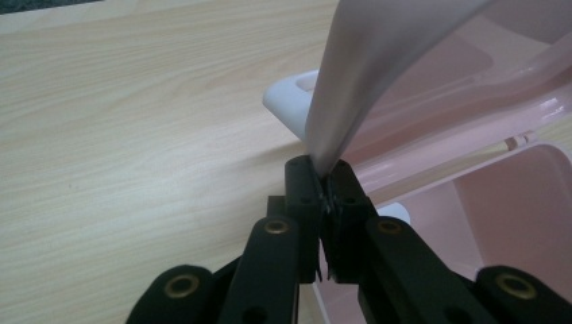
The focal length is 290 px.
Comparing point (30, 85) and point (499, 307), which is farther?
point (30, 85)

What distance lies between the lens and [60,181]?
0.274 metres

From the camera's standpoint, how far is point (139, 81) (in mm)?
296

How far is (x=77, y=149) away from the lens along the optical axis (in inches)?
11.01

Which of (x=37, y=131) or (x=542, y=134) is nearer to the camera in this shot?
(x=37, y=131)

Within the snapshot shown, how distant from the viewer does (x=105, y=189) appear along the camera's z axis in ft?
0.920

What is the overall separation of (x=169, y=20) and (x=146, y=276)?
0.260 m

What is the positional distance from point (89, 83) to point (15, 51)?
0.071 metres

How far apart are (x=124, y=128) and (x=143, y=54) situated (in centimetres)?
7.9

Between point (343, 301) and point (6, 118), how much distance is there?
37.3cm

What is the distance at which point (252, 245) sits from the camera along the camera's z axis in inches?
2.63

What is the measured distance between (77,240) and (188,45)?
0.221 meters

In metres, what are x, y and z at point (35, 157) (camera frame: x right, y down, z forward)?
(-0.236, -0.005, 0.273)

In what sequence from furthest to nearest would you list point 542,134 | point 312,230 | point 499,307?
point 542,134 > point 312,230 > point 499,307

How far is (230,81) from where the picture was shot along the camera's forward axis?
31.2 cm

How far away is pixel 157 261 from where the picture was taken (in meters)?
0.282

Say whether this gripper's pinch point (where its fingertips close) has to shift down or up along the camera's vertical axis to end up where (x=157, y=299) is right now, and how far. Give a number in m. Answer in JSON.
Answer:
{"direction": "down", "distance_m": 0.018}

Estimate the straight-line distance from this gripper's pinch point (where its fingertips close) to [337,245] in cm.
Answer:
3.5

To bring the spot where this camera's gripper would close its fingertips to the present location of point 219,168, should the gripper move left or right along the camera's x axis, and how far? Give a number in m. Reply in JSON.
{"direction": "left", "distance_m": 0.078}

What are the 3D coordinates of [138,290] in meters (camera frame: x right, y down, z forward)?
(-0.141, 0.122, 0.277)

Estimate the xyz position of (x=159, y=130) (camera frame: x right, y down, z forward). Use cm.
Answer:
(-12.7, -3.2, 29.5)

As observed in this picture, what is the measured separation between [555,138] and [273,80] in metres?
0.372

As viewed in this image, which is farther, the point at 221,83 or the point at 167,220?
the point at 221,83

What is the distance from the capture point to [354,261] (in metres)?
0.083

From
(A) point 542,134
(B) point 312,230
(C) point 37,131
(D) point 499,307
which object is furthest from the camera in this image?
(A) point 542,134

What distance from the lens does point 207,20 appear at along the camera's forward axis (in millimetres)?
314

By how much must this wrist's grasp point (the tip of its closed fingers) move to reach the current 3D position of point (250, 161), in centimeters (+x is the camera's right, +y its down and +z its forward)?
(-4.7, -0.8, 19.3)
